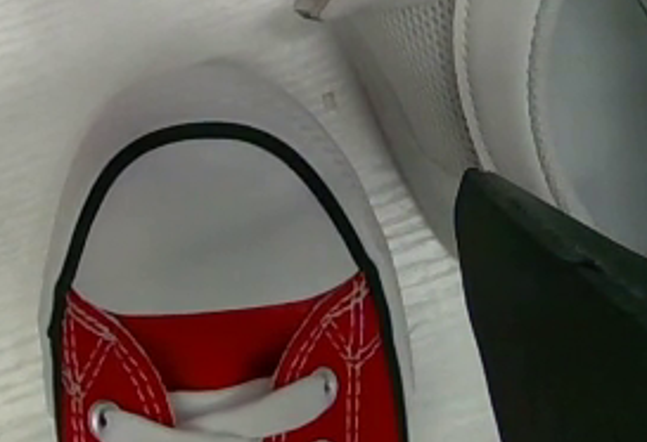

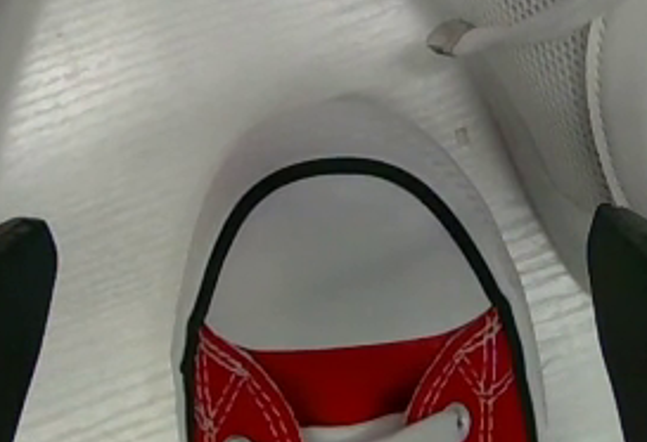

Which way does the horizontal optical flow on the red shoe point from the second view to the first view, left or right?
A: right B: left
B
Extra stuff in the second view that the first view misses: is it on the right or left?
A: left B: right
A
